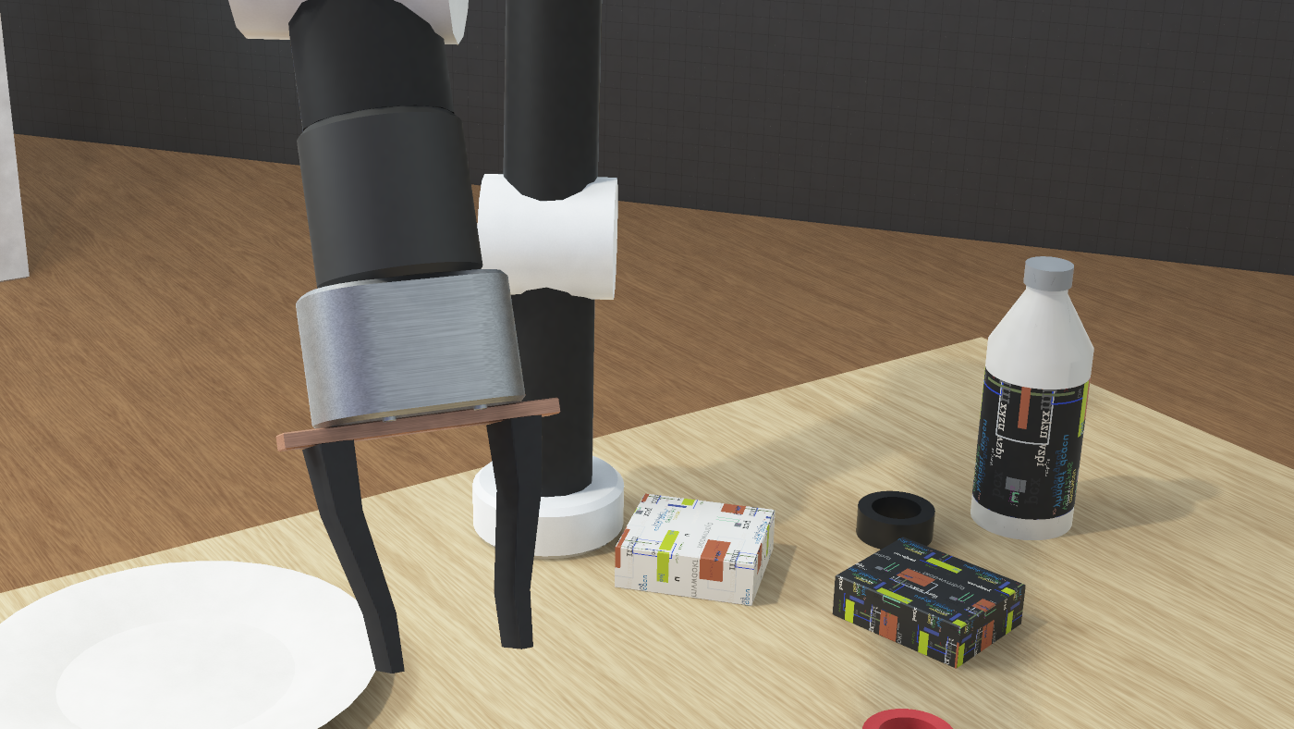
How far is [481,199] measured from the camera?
104.5 cm

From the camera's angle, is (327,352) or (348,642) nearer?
(327,352)

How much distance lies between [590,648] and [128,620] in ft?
0.867

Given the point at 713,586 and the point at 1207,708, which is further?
the point at 713,586

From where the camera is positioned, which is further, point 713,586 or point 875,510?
point 875,510

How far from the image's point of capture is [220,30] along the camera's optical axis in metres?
4.247

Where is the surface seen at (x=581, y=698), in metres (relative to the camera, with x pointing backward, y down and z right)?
(-0.961, 0.181, -0.035)

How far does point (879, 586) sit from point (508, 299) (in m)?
0.447

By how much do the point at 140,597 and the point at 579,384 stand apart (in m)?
0.287

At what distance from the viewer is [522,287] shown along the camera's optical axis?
1.059 meters

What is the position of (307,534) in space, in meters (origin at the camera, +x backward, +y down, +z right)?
(-1.131, 0.108, -0.217)

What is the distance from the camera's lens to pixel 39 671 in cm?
95.9

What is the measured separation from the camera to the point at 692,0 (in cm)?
388.0

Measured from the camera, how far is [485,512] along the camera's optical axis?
1.112 metres

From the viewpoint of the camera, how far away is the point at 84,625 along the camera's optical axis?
1.002 metres

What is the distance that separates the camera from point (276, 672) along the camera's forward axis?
0.971 meters

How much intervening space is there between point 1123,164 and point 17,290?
2259 mm

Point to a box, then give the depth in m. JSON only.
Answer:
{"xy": [929, 601], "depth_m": 1.014}
